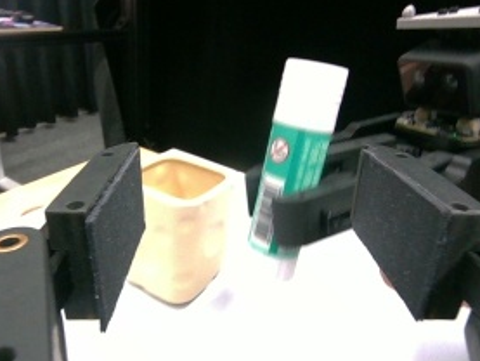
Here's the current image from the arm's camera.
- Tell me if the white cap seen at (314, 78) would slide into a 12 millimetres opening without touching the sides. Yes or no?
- No
